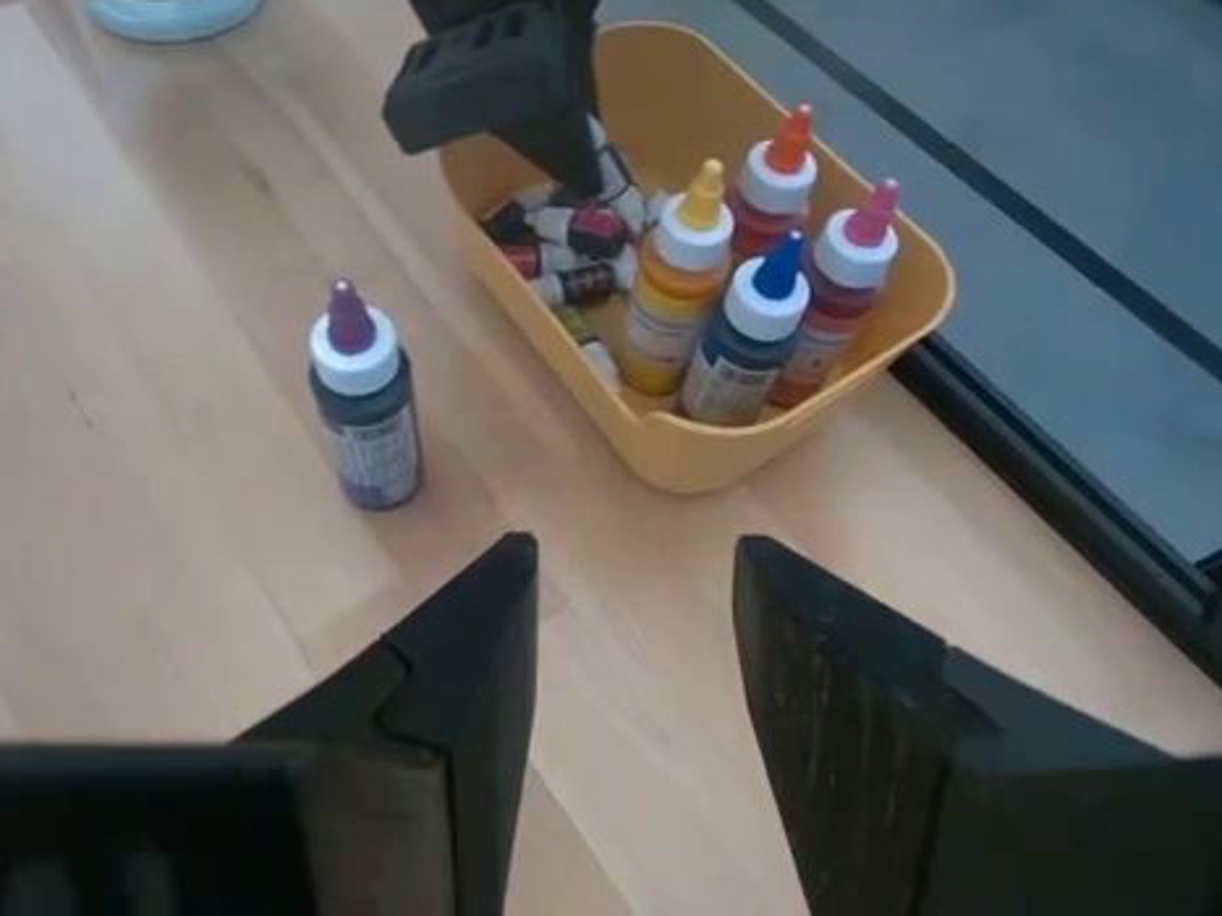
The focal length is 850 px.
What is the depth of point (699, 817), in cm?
29.9
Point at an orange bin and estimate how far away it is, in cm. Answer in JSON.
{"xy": [689, 113], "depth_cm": 41.4}
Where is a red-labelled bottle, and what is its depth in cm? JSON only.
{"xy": [778, 174], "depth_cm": 32.7}
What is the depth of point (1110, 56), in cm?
204.8
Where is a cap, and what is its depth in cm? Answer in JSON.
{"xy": [765, 302], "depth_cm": 29.8}
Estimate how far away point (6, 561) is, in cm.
32.5
